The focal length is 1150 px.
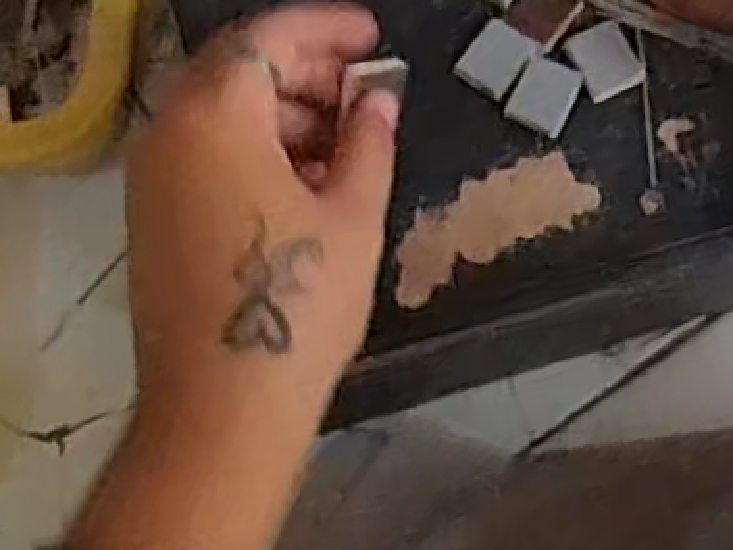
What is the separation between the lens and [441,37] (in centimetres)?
39.6

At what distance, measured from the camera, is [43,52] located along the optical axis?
1.728 feet

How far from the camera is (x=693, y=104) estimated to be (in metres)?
0.39

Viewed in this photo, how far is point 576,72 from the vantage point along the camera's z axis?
38.9 centimetres

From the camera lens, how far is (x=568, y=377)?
1.660 feet

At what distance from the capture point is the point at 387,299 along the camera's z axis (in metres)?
0.38

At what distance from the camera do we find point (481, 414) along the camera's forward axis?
504 millimetres

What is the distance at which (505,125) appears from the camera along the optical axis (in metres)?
0.39

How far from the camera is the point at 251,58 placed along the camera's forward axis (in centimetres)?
30.2
